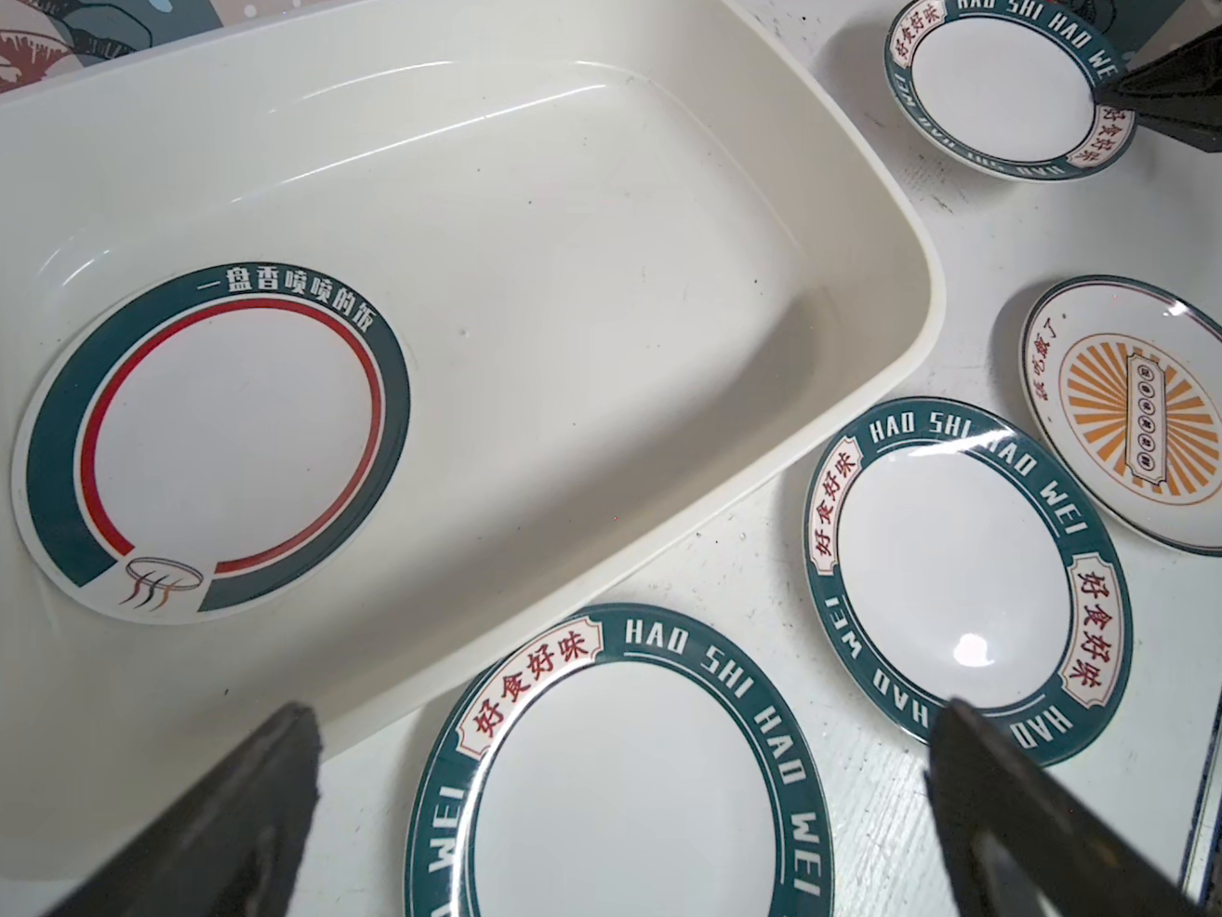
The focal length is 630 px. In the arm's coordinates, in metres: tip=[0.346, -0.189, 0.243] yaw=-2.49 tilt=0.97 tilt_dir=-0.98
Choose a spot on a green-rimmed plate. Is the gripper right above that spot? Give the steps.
Green-rimmed plate: at (963, 567)
Where the gripper would land: (569, 741)
Offset right in the image ≈ 0.217 m
Offset up in the image ≈ 0.076 m
Image right, in the arm's axes = (cos(yaw), sin(yaw)) = (cos(-2.49), sin(-2.49)) = (-0.795, -0.606)
Image up, in the arm's axes = (-sin(yaw), cos(yaw)) = (0.606, -0.795)
Move = offset right · image right + offset up · image up = 0.217 · (-0.795, -0.606) + 0.076 · (0.606, -0.795) = (-0.126, -0.192) m
Goal = tip + move = (0.346, -0.189) + (-0.126, -0.192) = (0.220, -0.381) m
Distance to move = √((-0.126)² + (-0.192)²) = 0.230 m
Lined up (within 0.02 m)? 0.230 ≥ 0.02, so no
